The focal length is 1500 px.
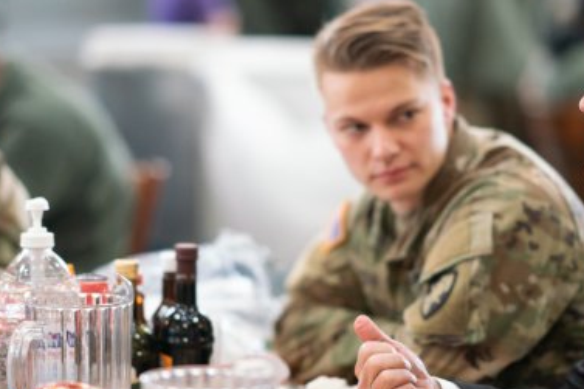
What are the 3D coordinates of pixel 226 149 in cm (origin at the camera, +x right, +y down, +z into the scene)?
(-30, -21, 686)

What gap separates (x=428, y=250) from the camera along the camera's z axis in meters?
2.96

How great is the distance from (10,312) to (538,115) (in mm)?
5928

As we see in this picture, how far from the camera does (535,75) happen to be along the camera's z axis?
31.2ft

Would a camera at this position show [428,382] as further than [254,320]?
No

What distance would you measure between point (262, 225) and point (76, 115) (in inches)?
63.9

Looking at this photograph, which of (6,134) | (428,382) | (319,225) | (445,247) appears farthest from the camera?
(319,225)

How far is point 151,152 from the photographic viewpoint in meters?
7.50

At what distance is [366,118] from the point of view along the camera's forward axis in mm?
2997

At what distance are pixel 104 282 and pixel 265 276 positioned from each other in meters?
0.90

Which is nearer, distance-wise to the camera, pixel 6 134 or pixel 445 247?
pixel 445 247

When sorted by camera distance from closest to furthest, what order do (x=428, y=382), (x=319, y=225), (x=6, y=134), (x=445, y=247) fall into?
(x=428, y=382) < (x=445, y=247) < (x=6, y=134) < (x=319, y=225)

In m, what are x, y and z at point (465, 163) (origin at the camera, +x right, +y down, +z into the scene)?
(0.35, -0.06, 3.02)

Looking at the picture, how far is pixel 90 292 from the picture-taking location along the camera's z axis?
2519 mm

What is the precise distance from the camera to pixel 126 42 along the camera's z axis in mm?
7670

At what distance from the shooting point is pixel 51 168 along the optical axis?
5.05 m

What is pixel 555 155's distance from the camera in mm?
8083

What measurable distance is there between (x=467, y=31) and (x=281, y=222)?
5.44ft

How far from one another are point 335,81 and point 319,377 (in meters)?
0.60

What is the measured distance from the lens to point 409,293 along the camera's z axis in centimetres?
307

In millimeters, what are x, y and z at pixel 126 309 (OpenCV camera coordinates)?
(-274, 190, 2481)

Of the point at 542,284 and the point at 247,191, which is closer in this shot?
the point at 542,284

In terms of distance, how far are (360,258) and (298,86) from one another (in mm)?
3571
